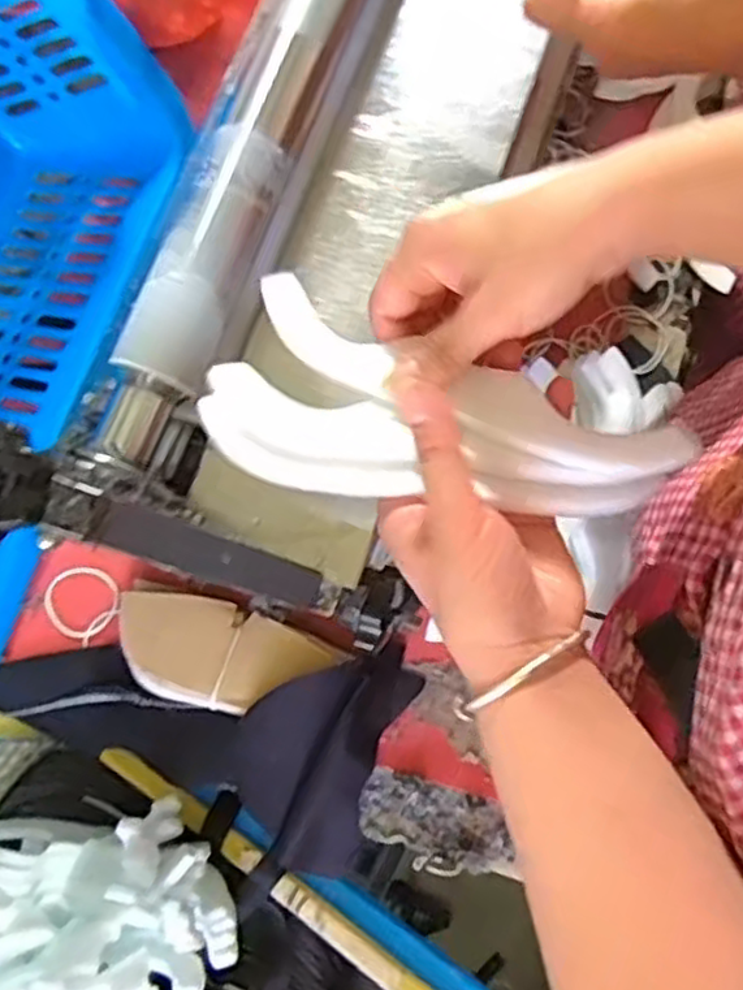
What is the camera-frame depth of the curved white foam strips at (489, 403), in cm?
36.5
